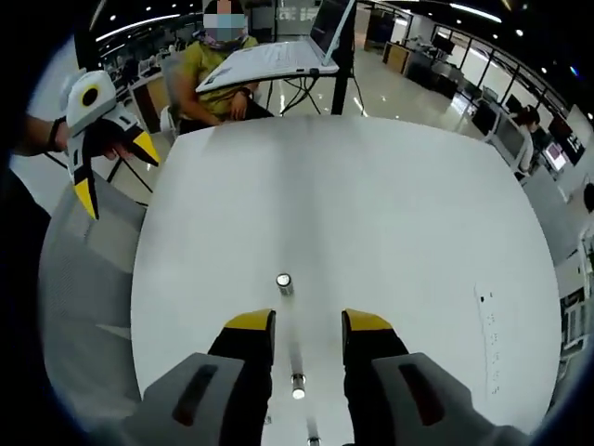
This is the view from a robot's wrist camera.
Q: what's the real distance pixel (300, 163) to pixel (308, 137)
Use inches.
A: 3 inches.
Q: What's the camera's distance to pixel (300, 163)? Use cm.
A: 34 centimeters.
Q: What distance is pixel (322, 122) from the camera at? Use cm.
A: 41 centimeters.
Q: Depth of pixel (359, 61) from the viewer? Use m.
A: 3.29 meters.
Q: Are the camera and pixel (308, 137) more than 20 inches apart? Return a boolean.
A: False
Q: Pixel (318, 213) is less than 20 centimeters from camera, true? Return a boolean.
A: False
